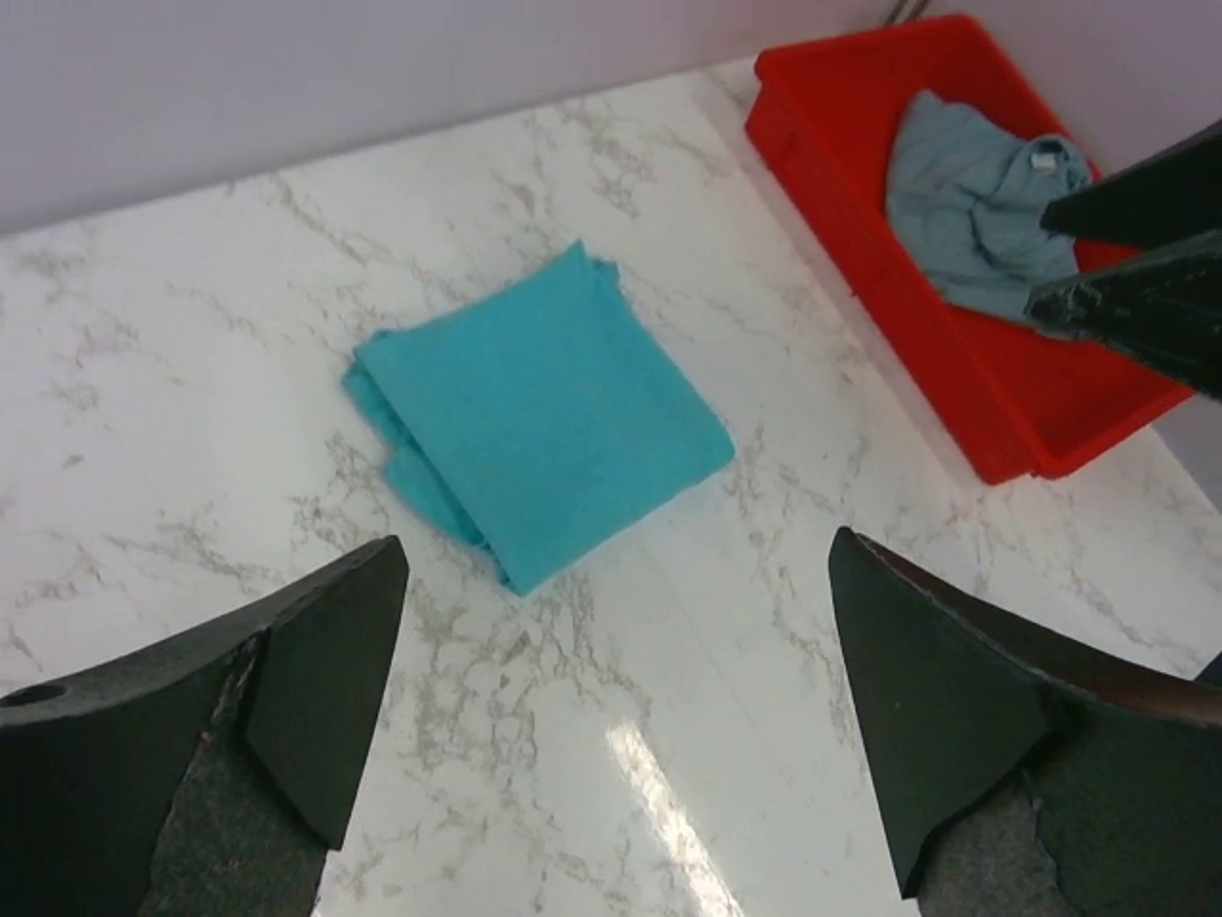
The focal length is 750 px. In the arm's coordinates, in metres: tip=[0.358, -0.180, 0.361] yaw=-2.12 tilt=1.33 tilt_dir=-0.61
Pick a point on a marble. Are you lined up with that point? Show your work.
Marble: pixel (625, 740)
Going straight down, the gripper lands at: (488, 729)
Offset right in the picture: about 0.087 m
Offset up in the picture: about -0.004 m
Picture right, in the arm's axes = (cos(yaw), sin(yaw)) = (cos(-2.12), sin(-2.12)) = (-0.522, -0.853)
Picture up, in the arm's axes = (-sin(yaw), cos(yaw)) = (0.853, -0.522)
Move = offset right * picture right + offset up * picture up = 0.087 * (-0.522, -0.853) + (-0.004) * (0.853, -0.522) = (-0.049, -0.072) m
Goal = tip + move = (0.358, -0.180) + (-0.049, -0.072) = (0.309, -0.252) m
Length of the move = sqrt((-0.049)^2 + (-0.072)^2) = 0.087 m
Lined up (within 0.02 m)? 0.087 >= 0.02, so no
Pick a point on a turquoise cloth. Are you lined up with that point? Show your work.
Turquoise cloth: pixel (537, 419)
Going straight down, the gripper lands at: (488, 729)
Offset right in the picture: about 0.015 m
Offset up in the picture: about 0.196 m
Picture right, in the arm's axes = (cos(yaw), sin(yaw)) = (cos(-2.12), sin(-2.12)) = (-0.522, -0.853)
Picture up, in the arm's axes = (-sin(yaw), cos(yaw)) = (0.853, -0.522)
Move = offset right * picture right + offset up * picture up = 0.015 * (-0.522, -0.853) + 0.196 * (0.853, -0.522) = (0.159, -0.115) m
Goal = tip + move = (0.358, -0.180) + (0.159, -0.115) = (0.517, -0.295) m
Length of the move = sqrt(0.159^2 + (-0.115)^2) = 0.196 m
Lined up (within 0.02 m)? 0.196 >= 0.02, so no
